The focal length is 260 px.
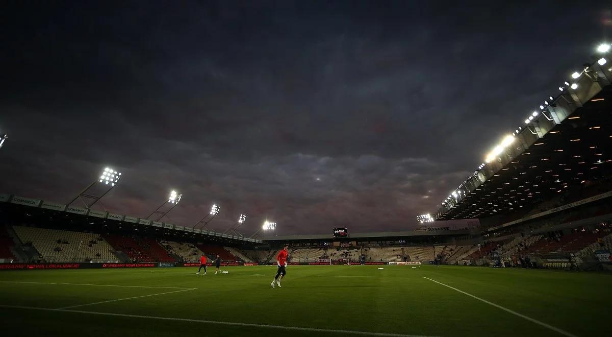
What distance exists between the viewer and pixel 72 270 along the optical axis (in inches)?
1250

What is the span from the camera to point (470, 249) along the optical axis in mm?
72250

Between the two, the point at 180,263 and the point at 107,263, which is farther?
the point at 180,263

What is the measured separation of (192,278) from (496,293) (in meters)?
19.7

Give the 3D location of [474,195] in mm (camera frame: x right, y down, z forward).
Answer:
(31052, 4948, 48906)

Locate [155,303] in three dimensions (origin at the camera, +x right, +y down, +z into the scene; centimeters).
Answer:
(-504, 452, 886)

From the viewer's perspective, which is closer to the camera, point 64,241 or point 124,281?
point 124,281

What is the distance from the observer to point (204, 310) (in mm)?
7684

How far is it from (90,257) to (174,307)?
49.9 m

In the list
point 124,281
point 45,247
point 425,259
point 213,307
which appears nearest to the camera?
point 213,307

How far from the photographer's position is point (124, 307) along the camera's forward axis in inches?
320

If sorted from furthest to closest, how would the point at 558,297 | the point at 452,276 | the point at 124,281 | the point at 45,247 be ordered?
the point at 45,247 > the point at 452,276 > the point at 124,281 > the point at 558,297

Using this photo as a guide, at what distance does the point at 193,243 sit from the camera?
247ft

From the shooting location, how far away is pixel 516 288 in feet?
41.8

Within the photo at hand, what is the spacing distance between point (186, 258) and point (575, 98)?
235ft

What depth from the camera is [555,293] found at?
10.8 metres

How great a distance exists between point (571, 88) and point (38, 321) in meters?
31.6

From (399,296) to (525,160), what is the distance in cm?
3210

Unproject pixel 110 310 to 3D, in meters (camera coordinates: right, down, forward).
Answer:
(-5.71, 4.13, 7.73)

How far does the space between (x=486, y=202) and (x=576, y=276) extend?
39.4 metres

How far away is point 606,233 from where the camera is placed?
1275 inches

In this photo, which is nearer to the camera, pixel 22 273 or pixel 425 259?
pixel 22 273

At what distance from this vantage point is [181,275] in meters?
24.8
